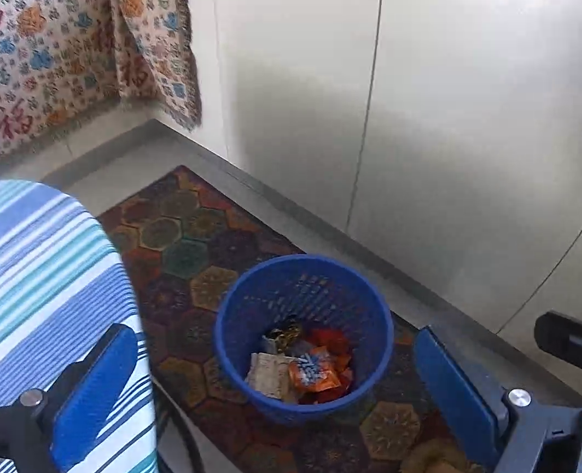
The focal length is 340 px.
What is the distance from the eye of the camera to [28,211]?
0.305 meters

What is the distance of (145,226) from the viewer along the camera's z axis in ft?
3.015

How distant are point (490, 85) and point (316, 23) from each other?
1.030 ft

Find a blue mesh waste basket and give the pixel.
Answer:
(368, 286)

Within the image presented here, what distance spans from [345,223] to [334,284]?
0.780 ft

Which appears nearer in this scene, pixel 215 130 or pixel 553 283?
pixel 553 283

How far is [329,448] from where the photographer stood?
54.2cm

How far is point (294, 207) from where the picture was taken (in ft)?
3.052

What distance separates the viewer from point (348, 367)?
61.5cm

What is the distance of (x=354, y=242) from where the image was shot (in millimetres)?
819

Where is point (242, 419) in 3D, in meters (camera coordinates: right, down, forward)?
(-0.090, 0.356, 0.581)

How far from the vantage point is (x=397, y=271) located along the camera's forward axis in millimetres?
735

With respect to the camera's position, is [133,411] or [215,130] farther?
[215,130]

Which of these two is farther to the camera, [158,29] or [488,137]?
[158,29]

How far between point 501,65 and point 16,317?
2.050ft

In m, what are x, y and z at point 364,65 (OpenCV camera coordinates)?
(0.126, -0.282, 0.500)

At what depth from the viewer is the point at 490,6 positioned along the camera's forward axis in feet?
1.011

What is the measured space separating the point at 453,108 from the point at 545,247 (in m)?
0.276
